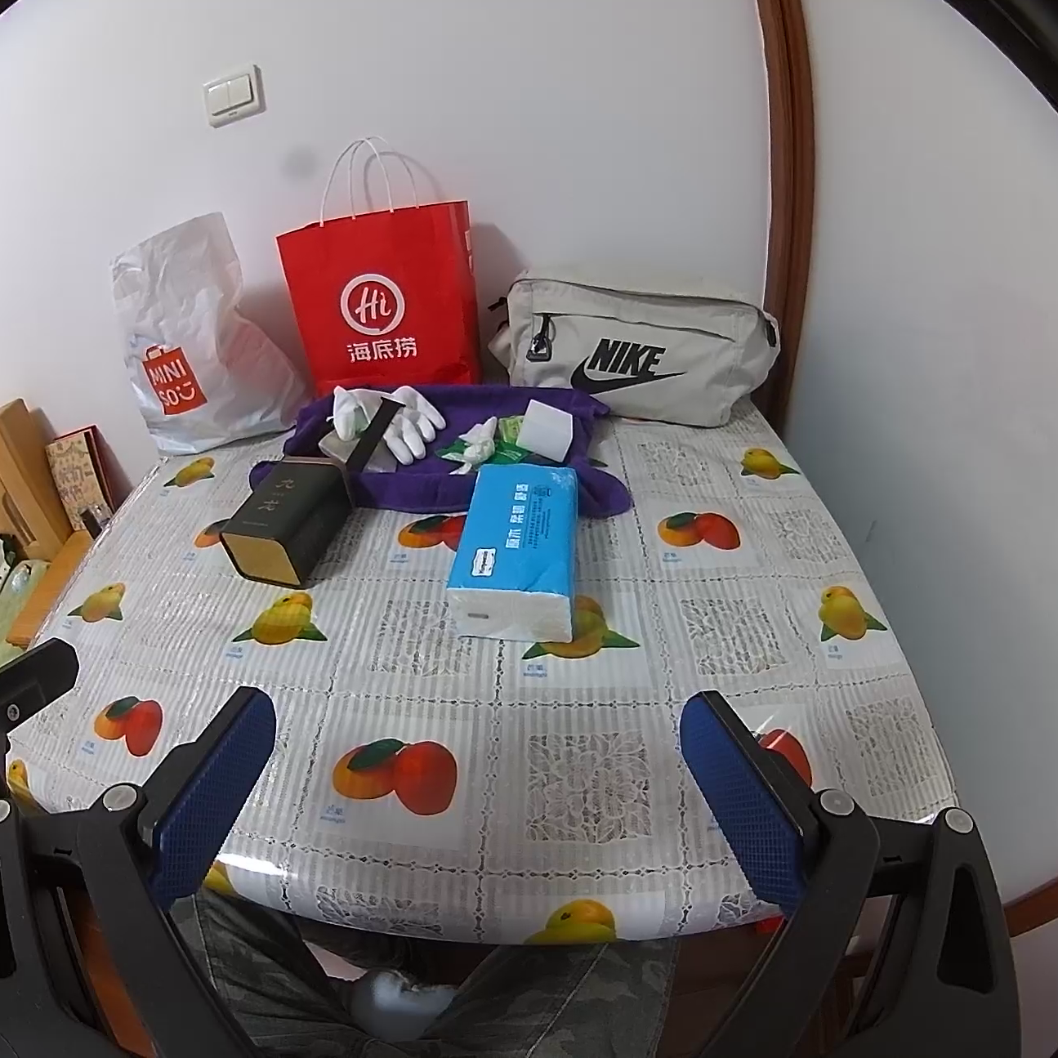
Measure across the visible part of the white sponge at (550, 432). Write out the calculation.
True size ≈ 5.3 cm
Endpoints: (522, 422), (571, 441)
Size in the image = √((571 − 522)² + (441 − 422)²) = 53 px
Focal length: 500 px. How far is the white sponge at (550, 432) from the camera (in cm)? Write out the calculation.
Depth = focal length × true size / size in the image = 500 × 5.3 / 53 = 50.0 cm
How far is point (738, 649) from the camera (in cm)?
34.9
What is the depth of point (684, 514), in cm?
46.6
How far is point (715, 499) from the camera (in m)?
0.481
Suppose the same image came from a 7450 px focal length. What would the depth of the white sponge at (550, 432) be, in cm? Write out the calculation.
Depth = focal length × true size / size in the image = 7450 × 5.3 / 53 = 745.0 cm
